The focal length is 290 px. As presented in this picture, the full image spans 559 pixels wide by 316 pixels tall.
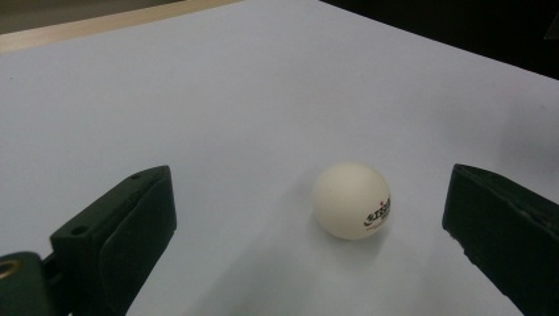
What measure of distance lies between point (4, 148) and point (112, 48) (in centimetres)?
14.4

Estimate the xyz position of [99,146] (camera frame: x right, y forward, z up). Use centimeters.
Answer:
(-11.8, 18.6, 0.7)

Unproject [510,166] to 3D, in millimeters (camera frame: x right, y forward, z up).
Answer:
(174, 214, -6)

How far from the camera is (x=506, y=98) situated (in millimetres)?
289

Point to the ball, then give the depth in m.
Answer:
(352, 200), 0.132 m

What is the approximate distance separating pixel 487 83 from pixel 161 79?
1.093 ft

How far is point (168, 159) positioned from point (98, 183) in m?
0.041

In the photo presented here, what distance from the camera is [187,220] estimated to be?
0.155m

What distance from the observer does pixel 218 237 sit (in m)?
0.150

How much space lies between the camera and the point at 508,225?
63 mm

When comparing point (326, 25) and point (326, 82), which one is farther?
point (326, 25)

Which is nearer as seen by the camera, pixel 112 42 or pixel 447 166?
pixel 447 166

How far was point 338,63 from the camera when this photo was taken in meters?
0.303

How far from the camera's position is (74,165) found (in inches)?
6.81

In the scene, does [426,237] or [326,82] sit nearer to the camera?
[426,237]

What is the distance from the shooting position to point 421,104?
263 millimetres

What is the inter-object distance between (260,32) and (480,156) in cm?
26.3

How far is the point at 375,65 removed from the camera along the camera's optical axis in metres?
0.310
